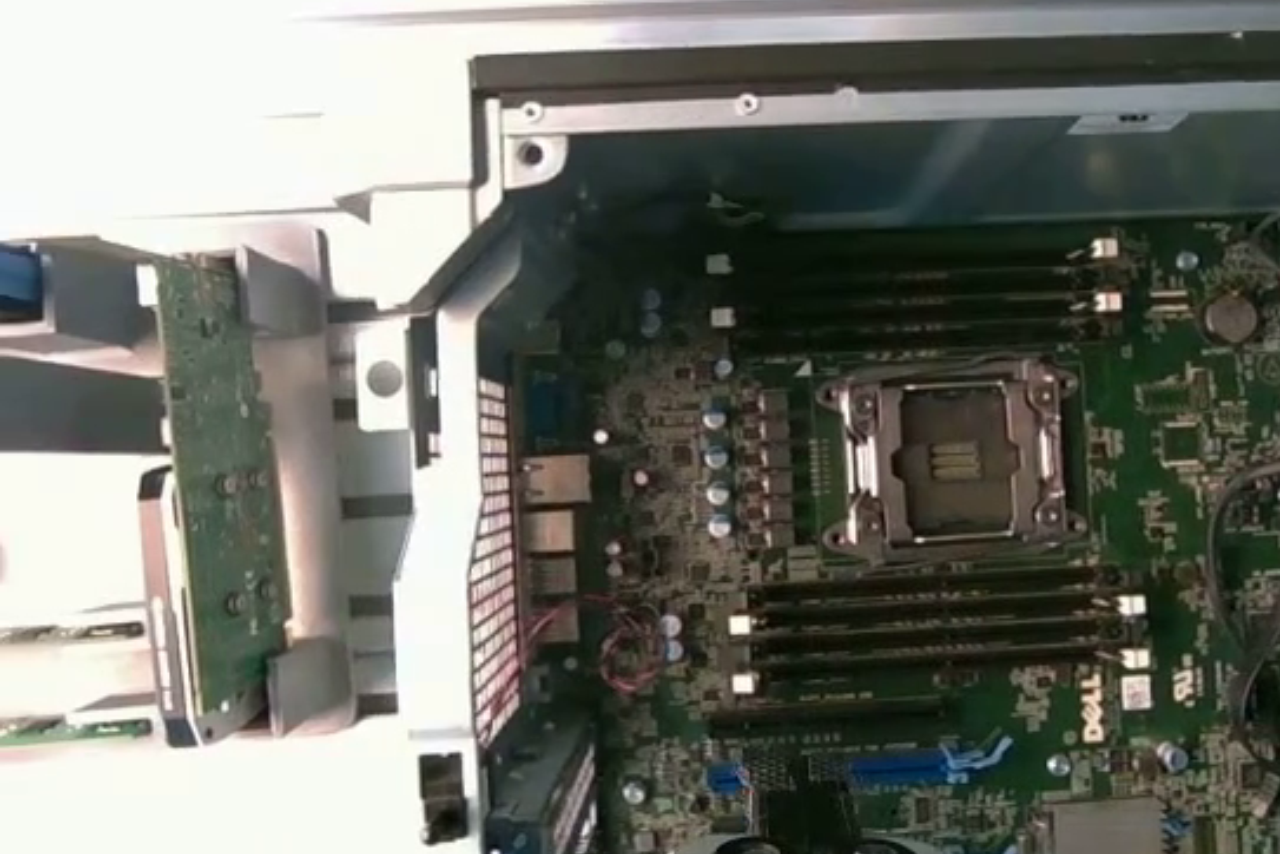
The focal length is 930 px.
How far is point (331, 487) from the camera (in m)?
0.37
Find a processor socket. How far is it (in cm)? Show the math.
Location: (953, 461)
Endpoints: (847, 466), (1061, 452)
Size in pixels = √((1061 - 847)² + (466 - 452)²) = 214 px
True size ≈ 8.3 cm
Distance from the camera = focal length · true size / size in pixels = 930 · 8.3 / 214 = 36.1 cm
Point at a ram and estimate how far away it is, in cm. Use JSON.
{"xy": [76, 633], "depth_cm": 34.7}
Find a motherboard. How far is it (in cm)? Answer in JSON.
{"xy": [1179, 395], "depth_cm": 36.7}
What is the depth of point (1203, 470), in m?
0.37
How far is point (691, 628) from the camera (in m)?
0.36
